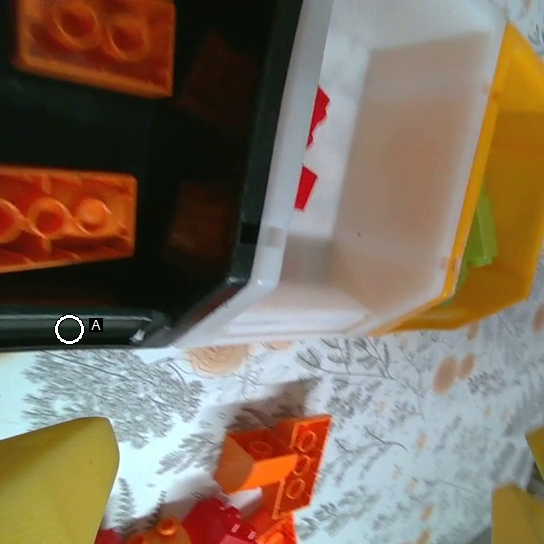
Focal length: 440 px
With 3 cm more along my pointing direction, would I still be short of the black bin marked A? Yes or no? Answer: yes
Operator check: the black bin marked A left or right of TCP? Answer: left
